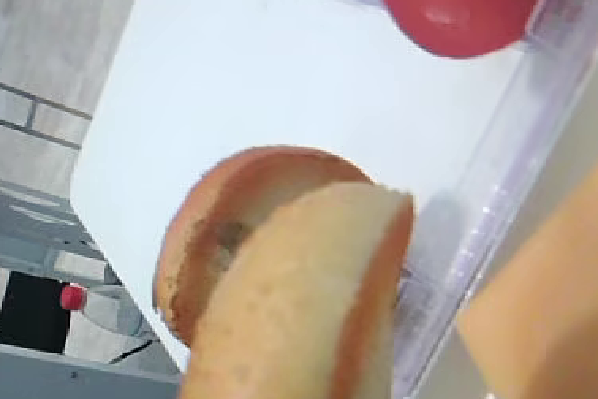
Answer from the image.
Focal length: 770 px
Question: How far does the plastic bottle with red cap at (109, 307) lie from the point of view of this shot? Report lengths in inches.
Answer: 40.9 inches

